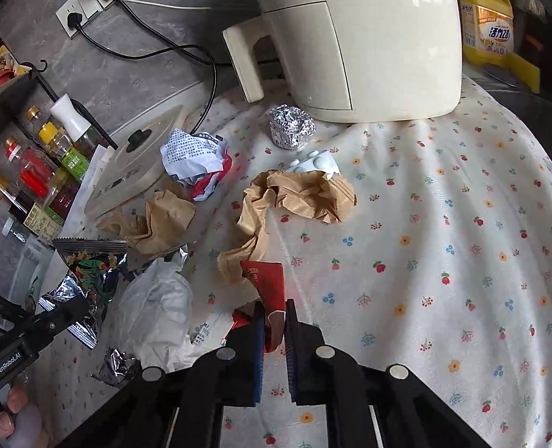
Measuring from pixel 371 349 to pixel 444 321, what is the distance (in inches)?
1.85

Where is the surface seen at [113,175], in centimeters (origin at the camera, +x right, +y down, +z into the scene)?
(-25.6, -8.2, 31.6)

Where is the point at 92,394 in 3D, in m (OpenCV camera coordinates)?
(-0.180, 0.162, 0.139)

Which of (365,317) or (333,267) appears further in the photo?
(333,267)

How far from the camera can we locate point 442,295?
0.114 meters

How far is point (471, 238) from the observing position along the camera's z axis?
126mm

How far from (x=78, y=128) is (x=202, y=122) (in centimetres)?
28.3

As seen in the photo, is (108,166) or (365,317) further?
(108,166)

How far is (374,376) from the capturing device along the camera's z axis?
0.213 feet

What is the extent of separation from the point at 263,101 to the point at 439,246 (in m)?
0.286

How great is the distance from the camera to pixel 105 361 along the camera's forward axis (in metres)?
0.114

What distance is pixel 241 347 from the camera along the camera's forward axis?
0.262 ft

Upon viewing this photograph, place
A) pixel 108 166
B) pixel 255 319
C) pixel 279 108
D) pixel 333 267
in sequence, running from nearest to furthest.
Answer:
pixel 255 319 → pixel 333 267 → pixel 279 108 → pixel 108 166

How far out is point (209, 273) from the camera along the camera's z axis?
170 millimetres

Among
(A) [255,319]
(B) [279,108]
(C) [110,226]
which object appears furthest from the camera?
(B) [279,108]

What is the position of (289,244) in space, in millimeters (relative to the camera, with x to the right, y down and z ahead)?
(10, 15, 172)

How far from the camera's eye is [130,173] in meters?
0.287

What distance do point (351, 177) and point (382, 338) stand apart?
0.415 feet

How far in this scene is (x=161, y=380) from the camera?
0.058 meters

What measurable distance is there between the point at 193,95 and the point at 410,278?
1.462ft

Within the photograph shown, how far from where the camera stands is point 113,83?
13.30 inches

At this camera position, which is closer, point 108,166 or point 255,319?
point 255,319

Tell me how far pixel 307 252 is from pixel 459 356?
0.121m
